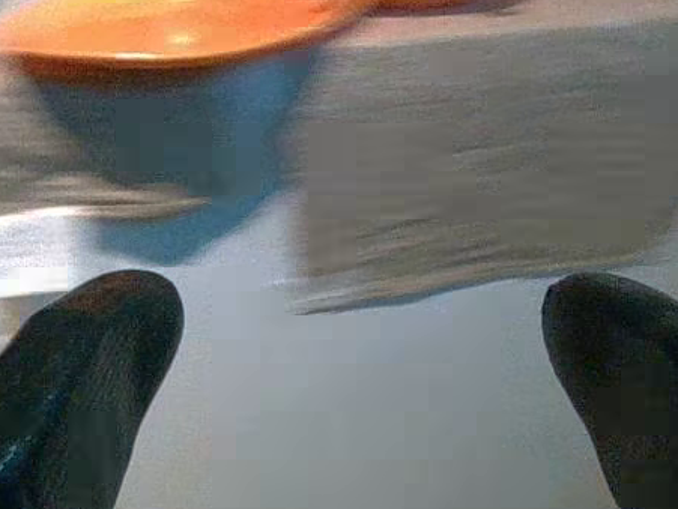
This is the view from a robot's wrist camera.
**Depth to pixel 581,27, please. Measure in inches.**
14.2 in, roughly.

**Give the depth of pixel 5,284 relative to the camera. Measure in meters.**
Maybe 0.331 m.

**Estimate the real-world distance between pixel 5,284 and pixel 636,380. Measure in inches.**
It comes to 13.2 in.

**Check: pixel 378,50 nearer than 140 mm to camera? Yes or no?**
no

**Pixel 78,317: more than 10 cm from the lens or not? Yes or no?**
no

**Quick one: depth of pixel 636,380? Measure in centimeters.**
Around 8.1 cm.

